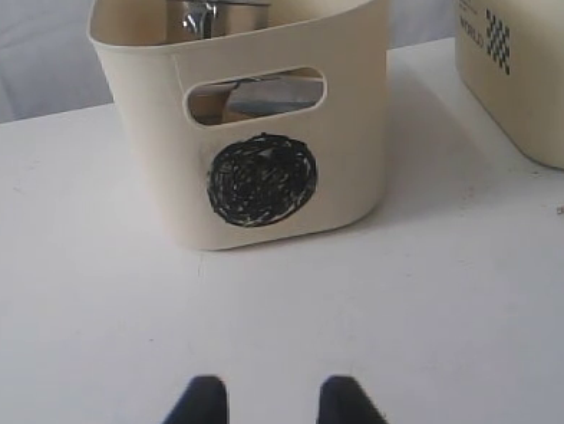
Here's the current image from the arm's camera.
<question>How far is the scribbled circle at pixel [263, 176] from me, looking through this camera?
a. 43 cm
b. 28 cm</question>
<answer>a.</answer>
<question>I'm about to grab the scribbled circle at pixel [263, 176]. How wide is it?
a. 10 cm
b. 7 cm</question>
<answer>b.</answer>
